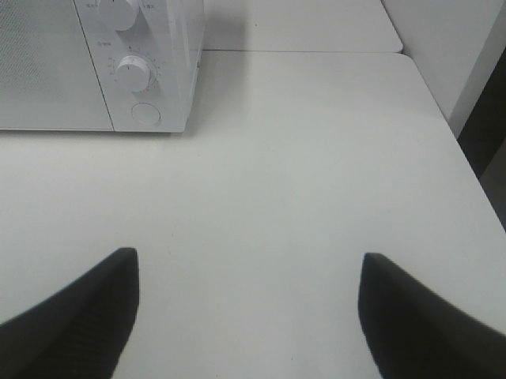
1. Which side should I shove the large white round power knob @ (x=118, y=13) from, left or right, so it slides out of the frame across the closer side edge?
right
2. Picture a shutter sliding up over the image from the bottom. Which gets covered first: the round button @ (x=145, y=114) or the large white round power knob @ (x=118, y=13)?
the round button
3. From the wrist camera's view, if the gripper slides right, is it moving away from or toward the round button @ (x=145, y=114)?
away from
